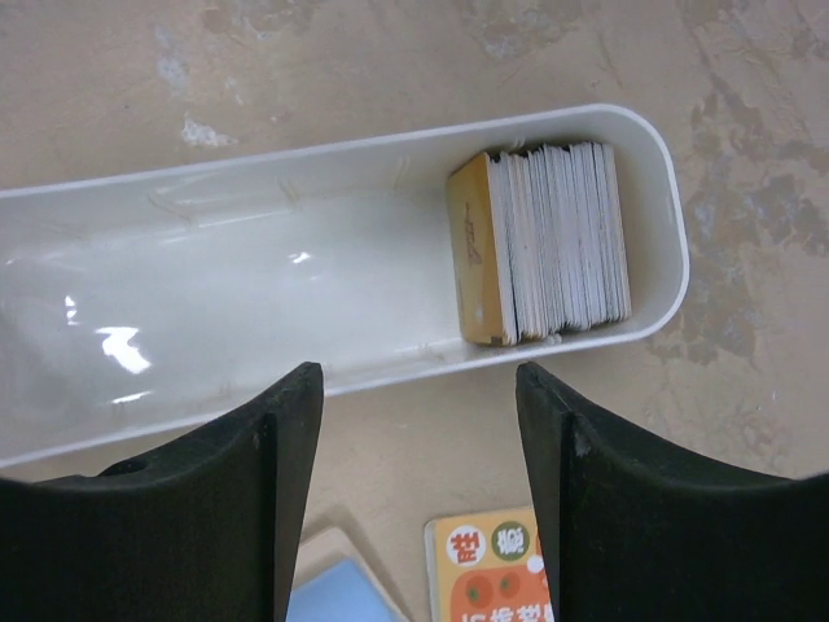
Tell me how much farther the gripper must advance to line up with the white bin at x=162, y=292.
10 centimeters.
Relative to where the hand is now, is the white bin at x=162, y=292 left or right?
Left.
